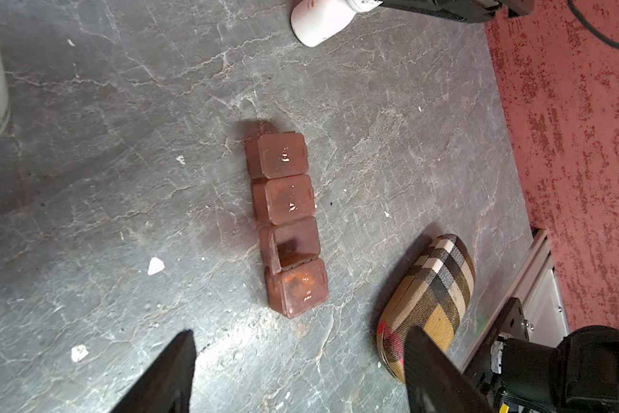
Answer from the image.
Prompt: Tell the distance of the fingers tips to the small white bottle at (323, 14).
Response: 21.7 centimetres

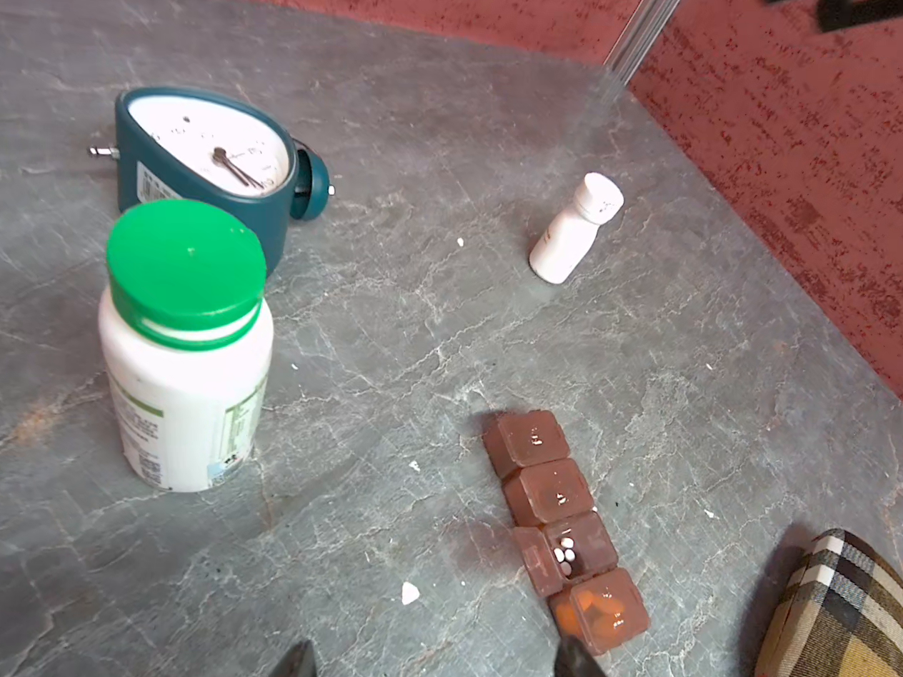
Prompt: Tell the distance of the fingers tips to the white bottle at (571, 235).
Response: 31.7 centimetres

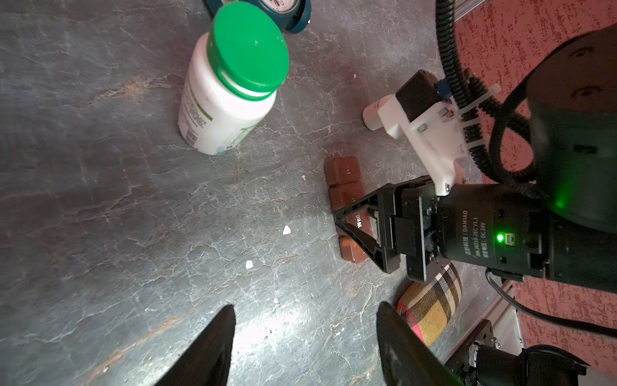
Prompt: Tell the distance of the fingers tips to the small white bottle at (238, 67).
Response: 10.9 centimetres

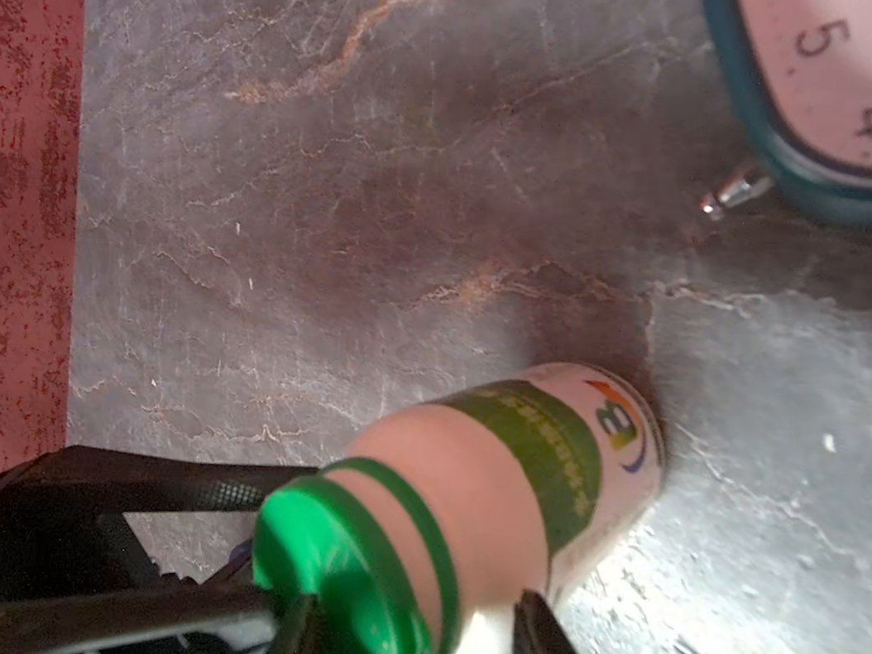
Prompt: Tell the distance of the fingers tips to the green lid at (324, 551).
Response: 2.0 centimetres

